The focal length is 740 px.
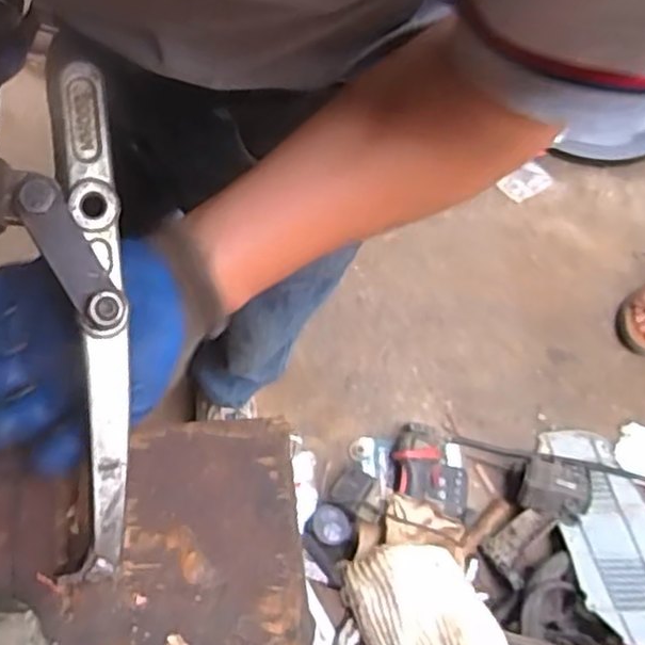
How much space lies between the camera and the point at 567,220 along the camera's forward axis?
1.56 m

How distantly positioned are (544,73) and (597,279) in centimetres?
128.8

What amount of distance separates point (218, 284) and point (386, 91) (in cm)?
13.6

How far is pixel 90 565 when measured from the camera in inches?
13.60

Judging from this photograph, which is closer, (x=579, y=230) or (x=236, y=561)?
(x=236, y=561)

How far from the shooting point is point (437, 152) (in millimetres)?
388

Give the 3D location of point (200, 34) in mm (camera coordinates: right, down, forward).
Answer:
(-65, -153, 378)

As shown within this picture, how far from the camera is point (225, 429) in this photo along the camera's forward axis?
434mm

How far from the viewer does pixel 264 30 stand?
37.9 cm

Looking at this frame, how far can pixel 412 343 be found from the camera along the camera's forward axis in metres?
1.42

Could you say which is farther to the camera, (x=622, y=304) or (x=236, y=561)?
(x=622, y=304)

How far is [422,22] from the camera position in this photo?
1.371 feet

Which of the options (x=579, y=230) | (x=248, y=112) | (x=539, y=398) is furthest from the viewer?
(x=579, y=230)

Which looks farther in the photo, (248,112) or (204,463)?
(248,112)

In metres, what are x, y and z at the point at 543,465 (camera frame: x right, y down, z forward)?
(0.341, 0.225, 1.287)

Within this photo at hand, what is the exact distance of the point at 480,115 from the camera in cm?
37.1

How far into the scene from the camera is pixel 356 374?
1.37 m

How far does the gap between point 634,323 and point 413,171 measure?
1.21 m

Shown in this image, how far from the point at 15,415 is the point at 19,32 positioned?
0.20 m

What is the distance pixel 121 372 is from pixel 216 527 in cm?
11.1

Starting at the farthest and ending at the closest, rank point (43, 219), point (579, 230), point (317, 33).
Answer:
1. point (579, 230)
2. point (317, 33)
3. point (43, 219)

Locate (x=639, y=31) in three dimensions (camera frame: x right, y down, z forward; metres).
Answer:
(0.098, -0.093, 0.253)

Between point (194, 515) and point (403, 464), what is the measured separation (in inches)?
35.36
